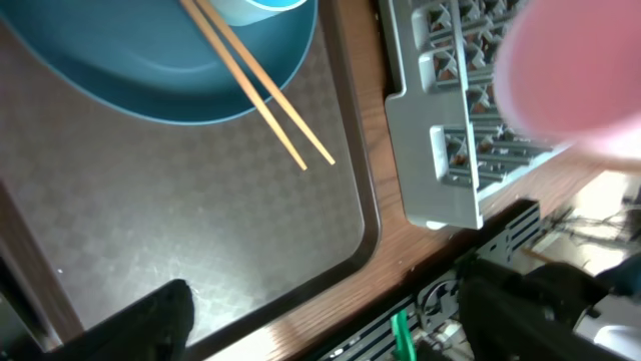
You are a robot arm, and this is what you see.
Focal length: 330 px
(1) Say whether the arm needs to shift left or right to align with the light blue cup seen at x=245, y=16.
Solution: Left.
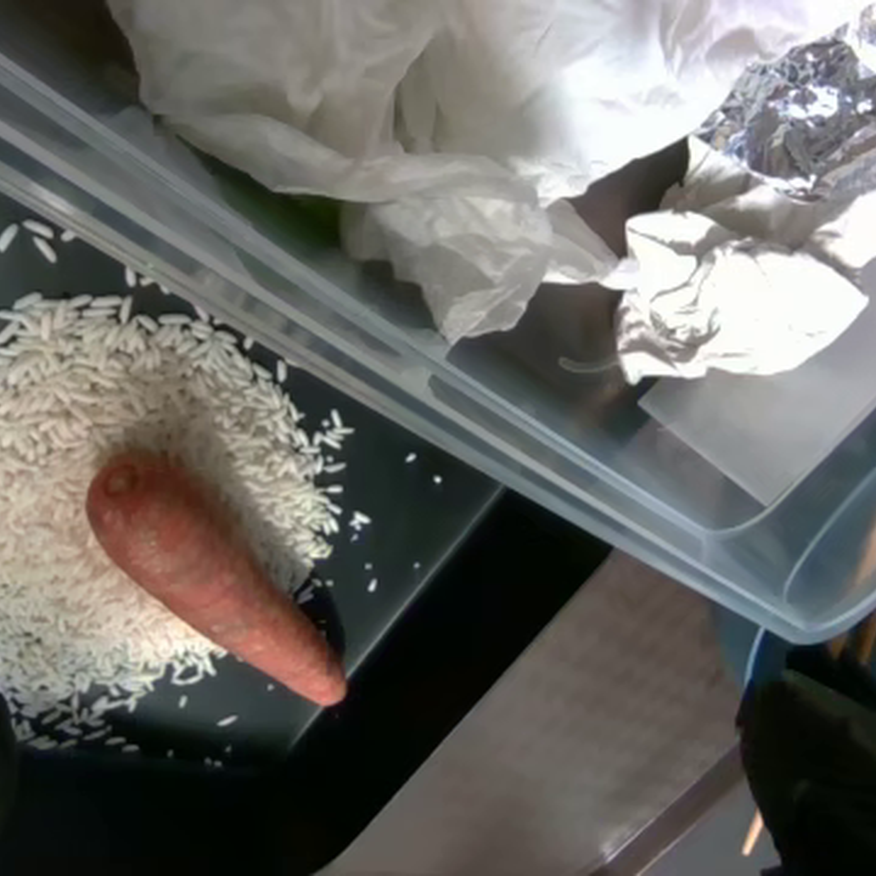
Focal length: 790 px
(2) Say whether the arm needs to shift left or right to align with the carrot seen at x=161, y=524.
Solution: Left.
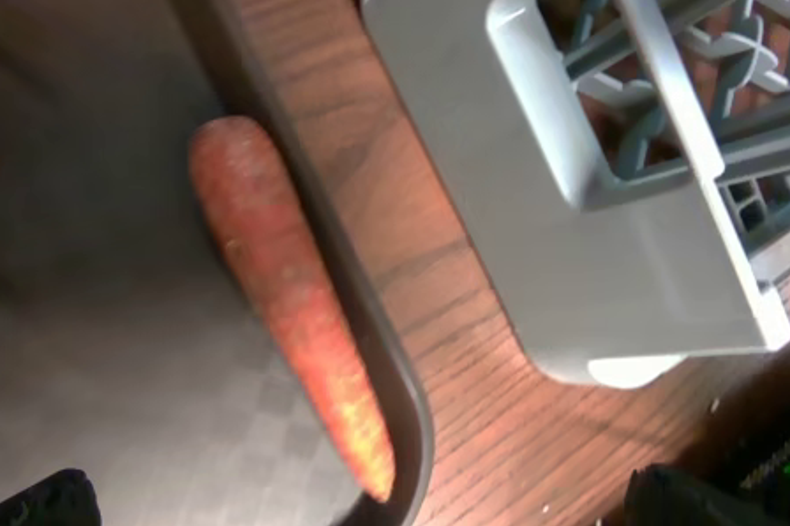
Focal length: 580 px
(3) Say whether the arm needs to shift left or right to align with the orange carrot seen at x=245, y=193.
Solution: Left.
